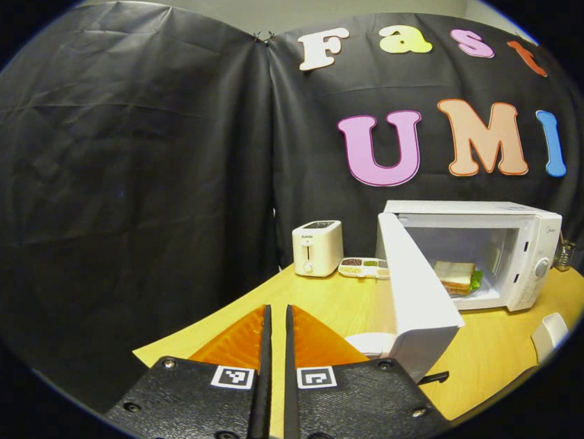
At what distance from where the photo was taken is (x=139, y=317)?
40.7 cm

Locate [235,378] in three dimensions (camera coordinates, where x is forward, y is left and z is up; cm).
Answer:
(6.2, 2.0, -6.9)

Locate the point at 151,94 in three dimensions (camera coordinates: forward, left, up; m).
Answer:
(0.419, 0.377, 0.381)

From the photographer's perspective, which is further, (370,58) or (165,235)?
(370,58)

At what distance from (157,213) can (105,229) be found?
0.147 m

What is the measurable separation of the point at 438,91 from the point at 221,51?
33.69 inches

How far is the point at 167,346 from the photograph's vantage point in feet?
0.872

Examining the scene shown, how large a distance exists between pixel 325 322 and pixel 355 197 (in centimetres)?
54.1

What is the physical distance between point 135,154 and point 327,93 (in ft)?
2.442

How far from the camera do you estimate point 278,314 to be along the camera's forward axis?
414 millimetres

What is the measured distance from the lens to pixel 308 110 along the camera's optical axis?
81.7 cm

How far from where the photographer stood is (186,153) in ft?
1.789

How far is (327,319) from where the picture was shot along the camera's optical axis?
1.280ft

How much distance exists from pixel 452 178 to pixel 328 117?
0.529 meters

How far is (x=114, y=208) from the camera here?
15.08 inches

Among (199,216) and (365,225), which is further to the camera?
(365,225)

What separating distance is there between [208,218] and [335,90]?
0.723 meters

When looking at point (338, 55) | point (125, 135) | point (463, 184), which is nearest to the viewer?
point (125, 135)

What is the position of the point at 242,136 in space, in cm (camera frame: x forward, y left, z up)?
(74.7, 18.1, 34.4)

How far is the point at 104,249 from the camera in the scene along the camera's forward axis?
35.8 cm

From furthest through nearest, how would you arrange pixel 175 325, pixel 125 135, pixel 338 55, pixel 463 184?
pixel 338 55
pixel 463 184
pixel 175 325
pixel 125 135

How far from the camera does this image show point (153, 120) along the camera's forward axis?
0.443 metres

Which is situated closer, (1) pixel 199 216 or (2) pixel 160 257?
(2) pixel 160 257
